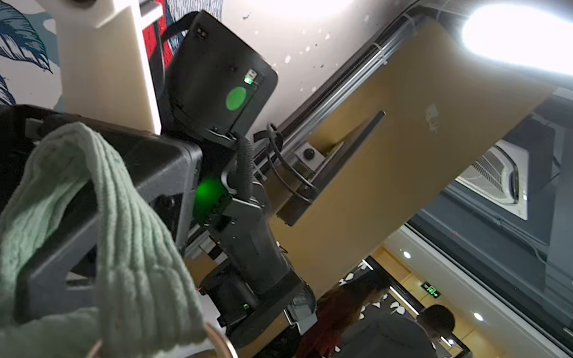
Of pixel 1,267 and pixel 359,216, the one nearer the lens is pixel 1,267.
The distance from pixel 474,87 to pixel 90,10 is 1.062 m.
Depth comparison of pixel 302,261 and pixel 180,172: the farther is pixel 302,261.
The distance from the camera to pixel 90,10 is 0.136 m.
